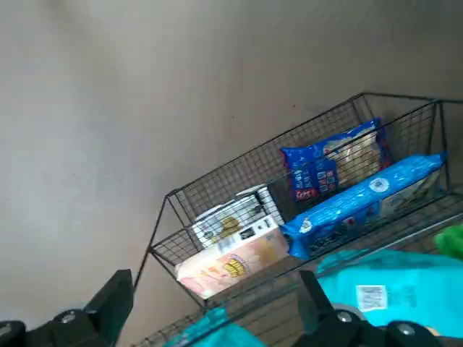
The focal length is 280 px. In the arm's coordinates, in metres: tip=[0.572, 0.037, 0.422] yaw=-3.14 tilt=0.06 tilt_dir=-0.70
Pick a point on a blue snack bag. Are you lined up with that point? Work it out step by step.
Blue snack bag: pixel (329, 163)
Spot straight below the gripper: (237, 185)
Gap right in the picture ≈ 0.163 m
Gap up in the picture ≈ 0.047 m
Picture right, in the arm's axes = (cos(yaw), sin(yaw)) = (cos(-3.14), sin(-3.14)) = (-1.000, -0.002)
Picture up, in the arm's axes = (-sin(yaw), cos(yaw)) = (0.002, -1.000)
Move = gap right × picture right + gap up × picture up = 0.163 × (-1.000, -0.002) + 0.047 × (0.002, -1.000) = (-0.163, -0.047) m
New position = tip + move = (0.572, 0.037) + (-0.163, -0.047) = (0.409, -0.010) m
Length of the move = √((-0.163)² + (-0.047)²) = 0.170 m
Lined up (within 0.02 m)? 0.170 ≥ 0.02, so no
